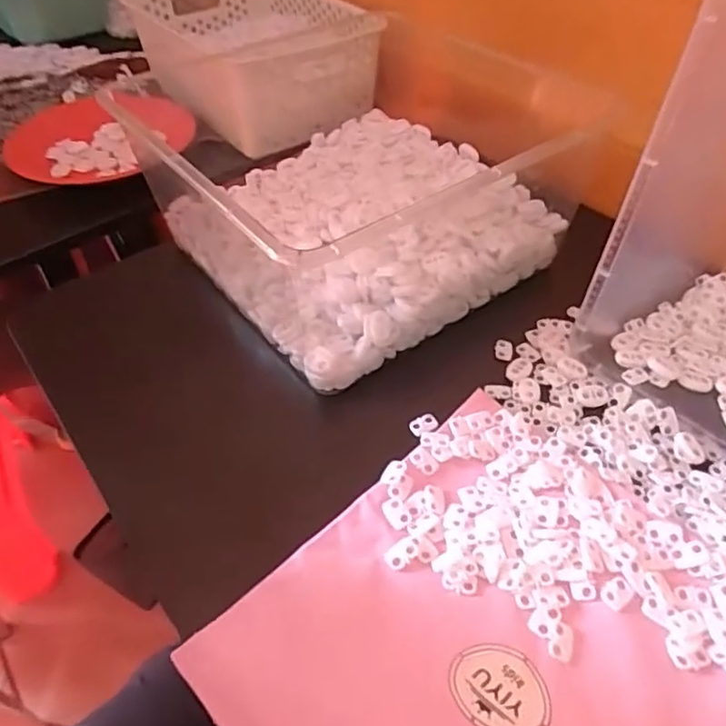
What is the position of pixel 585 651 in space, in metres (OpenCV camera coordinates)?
(0.111, 0.143, 0.308)

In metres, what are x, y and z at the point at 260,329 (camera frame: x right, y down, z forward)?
(-0.077, -0.026, 0.455)

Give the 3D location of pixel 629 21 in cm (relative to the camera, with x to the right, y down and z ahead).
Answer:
(33.7, -43.2, 74.6)

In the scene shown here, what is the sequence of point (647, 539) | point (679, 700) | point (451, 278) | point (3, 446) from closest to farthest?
point (679, 700) < point (647, 539) < point (451, 278) < point (3, 446)

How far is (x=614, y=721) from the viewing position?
0.938ft

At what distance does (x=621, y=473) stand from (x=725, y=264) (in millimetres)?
221

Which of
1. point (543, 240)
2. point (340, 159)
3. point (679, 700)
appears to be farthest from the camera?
point (340, 159)

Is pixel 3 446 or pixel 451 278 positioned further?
pixel 3 446

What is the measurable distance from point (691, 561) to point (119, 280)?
1.563 feet

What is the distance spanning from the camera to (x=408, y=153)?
56.8 centimetres

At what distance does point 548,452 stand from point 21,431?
4.029 ft

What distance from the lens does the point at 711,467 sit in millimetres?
378

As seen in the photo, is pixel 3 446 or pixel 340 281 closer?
pixel 340 281

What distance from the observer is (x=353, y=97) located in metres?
0.678

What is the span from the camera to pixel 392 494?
0.368 metres

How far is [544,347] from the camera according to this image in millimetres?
451

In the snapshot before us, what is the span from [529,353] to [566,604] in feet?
0.601

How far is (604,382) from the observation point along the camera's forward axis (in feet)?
1.383

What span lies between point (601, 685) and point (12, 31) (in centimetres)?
108.9

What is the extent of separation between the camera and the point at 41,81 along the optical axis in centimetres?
76.5

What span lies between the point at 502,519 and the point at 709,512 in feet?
0.389

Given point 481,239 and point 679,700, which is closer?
point 679,700

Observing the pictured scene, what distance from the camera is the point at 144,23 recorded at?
2.167ft
